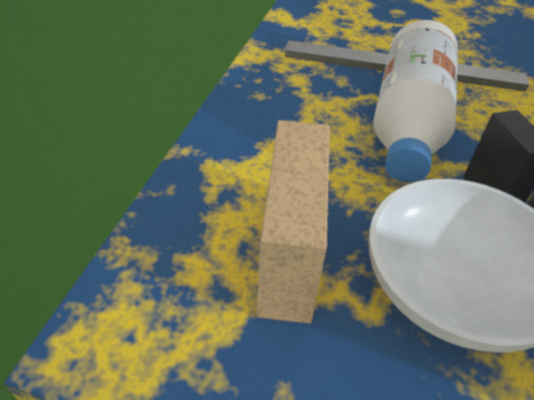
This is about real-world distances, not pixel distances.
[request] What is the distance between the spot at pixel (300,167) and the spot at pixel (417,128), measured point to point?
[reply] 0.116 meters
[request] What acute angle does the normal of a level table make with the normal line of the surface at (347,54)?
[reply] 1 deg
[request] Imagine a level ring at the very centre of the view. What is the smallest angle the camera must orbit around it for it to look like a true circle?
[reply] 44 deg
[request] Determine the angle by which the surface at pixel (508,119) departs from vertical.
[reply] 90 deg
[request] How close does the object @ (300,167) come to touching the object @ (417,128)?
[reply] 0.048 meters
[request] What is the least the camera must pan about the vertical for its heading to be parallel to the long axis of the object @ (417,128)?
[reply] 14 deg
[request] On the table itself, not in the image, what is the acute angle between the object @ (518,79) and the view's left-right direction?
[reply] 12 deg
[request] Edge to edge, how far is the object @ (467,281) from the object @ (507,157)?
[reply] 0.012 meters
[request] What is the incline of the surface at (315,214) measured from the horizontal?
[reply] 0 deg
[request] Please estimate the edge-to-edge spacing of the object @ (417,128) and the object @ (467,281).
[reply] 0.013 meters
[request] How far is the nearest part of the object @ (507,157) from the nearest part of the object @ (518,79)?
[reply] 0.129 meters
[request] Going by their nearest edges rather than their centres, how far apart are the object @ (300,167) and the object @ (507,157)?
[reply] 0.120 meters
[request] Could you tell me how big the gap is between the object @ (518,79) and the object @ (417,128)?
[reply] 0.006 meters
